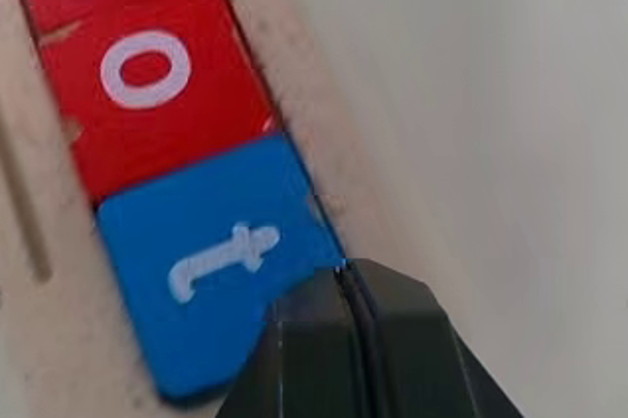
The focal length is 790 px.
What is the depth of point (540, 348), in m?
0.120
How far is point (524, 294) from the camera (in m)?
0.122
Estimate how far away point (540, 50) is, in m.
0.136
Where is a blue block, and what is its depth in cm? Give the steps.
Position in the image: (216, 237)
Endpoints: (129, 307), (329, 227)
Apparent size = sqrt((329 - 129)^2 + (307 - 227)^2) = 215 px
True size: about 2.9 cm
Depth = focal length * true size / apparent size = 790 * 2.9 / 215 = 10.7 cm
